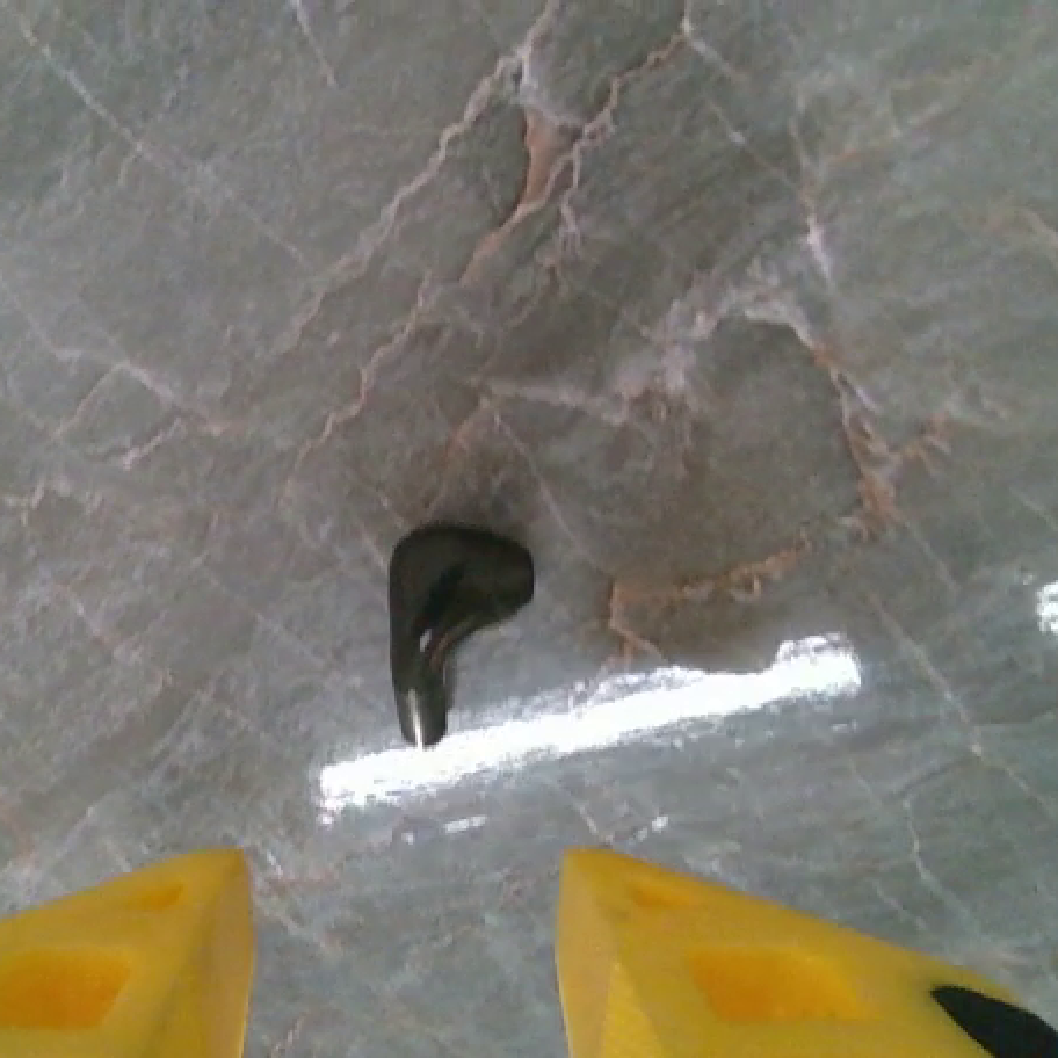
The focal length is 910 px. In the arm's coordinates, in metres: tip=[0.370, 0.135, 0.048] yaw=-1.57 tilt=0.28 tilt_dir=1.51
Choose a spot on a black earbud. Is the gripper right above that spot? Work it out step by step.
Black earbud: pixel (451, 592)
Where the gripper would land: (467, 725)
Error right in the image ≈ -0.001 m
Error up in the image ≈ 0.023 m
Image right, in the arm's axes = (cos(yaw), sin(yaw)) = (cos(-1.57), sin(-1.57)) = (0.001, -1.000)
Image up, in the arm's axes = (-sin(yaw), cos(yaw)) = (1.000, 0.001)
Move = error right * image right + error up * image up = -0.001 * (0.001, -1.000) + 0.023 * (1.000, 0.001) = (0.023, 0.001) m
New position = tip + move = (0.370, 0.135) + (0.023, 0.001) = (0.393, 0.136) m
Length of the move = sqrt(0.023^2 + 0.001^2) = 0.023 m
Lined up (within 0.02 m)? 0.023 >= 0.02, so no
